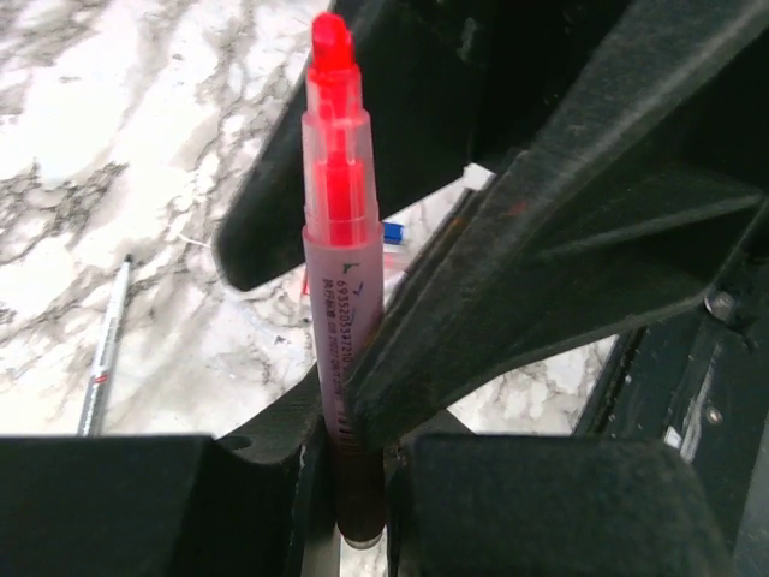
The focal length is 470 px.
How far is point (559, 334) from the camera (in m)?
0.09
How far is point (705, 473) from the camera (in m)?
0.35
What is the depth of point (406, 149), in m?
0.11
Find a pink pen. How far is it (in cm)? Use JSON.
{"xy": [343, 227], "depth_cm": 6.0}
